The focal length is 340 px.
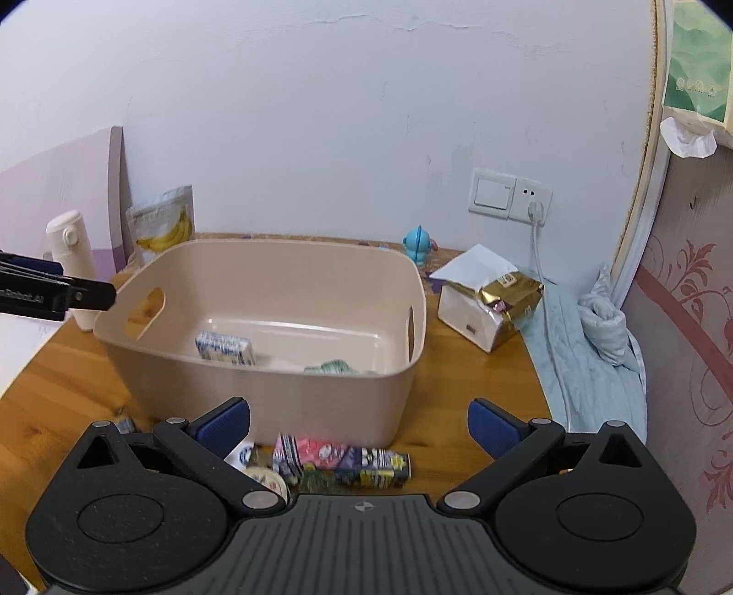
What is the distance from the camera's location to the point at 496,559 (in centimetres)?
4.1

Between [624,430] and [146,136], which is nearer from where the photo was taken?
[624,430]

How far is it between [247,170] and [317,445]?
58.6cm

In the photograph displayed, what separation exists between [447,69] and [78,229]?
65.7 cm

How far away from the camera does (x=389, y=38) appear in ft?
1.50

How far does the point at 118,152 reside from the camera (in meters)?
0.58

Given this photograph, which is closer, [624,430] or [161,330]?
[624,430]

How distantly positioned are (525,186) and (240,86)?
602 mm

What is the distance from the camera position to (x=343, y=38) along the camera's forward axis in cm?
46.2

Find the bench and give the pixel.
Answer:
(60, 380)

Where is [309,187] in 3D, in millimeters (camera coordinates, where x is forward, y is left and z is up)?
(646, 110, 271)

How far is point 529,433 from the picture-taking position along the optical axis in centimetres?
9.2

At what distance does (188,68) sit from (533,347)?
0.86 meters

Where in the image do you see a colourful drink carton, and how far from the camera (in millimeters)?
[341, 462], 261 millimeters

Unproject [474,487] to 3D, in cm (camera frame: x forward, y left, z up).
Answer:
(6.1, -2.3, -3.4)

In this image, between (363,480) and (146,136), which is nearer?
(363,480)

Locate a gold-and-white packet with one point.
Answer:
(490, 304)

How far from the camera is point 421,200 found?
25.31 inches

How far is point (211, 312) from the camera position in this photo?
0.44 meters

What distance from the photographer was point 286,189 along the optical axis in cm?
65.2
